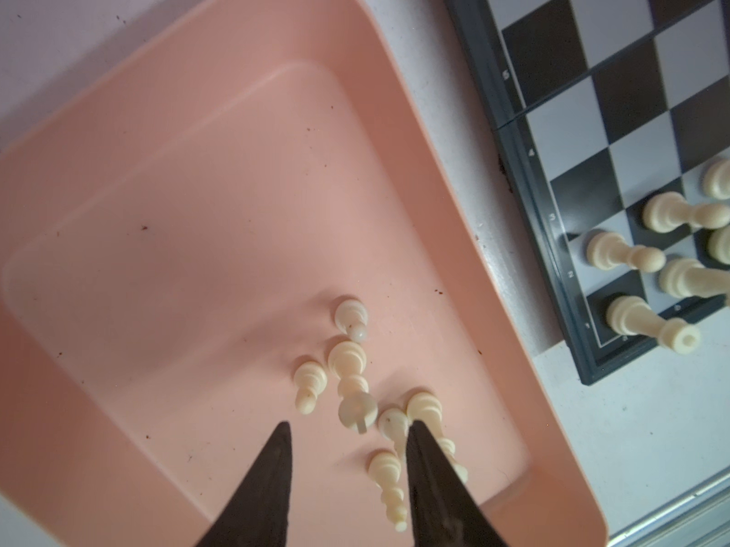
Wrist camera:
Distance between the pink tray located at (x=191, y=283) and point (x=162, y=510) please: Approximately 10.8 cm.
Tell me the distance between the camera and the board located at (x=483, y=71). It's 11.4 cm away.
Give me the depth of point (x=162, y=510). The depth is 14.6 cm.
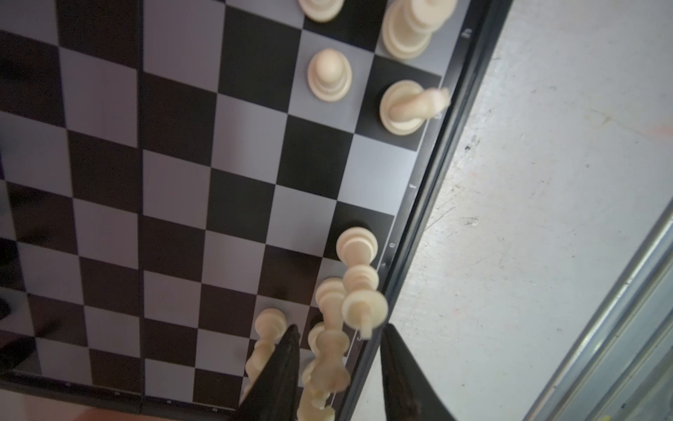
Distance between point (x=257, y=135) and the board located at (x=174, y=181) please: Approximately 4.1 cm.
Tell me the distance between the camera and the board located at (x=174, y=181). It's 10.0 cm away.
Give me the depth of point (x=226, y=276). The depth is 11.5 cm.
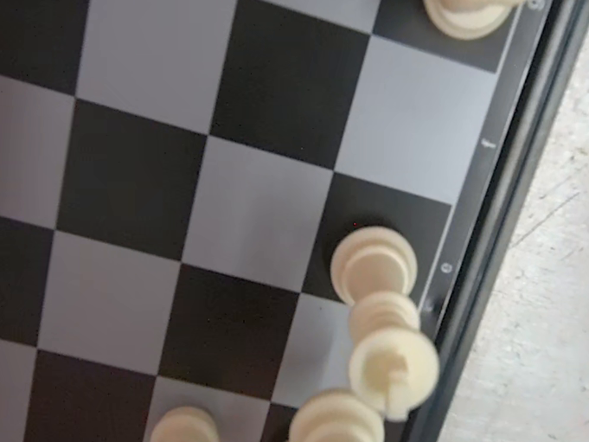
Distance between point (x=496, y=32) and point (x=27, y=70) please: Approximately 9.5 cm.
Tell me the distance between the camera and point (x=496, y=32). It's 11.5 cm away.
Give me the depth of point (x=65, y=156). The depth is 12.4 cm.
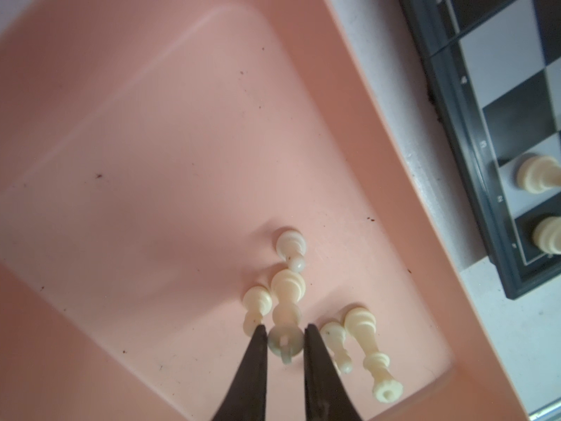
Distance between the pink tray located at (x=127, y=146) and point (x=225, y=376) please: Approximately 13.7 cm.
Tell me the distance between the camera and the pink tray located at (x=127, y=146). It's 10.7 cm away.
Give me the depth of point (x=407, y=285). The depth is 13.8 cm.
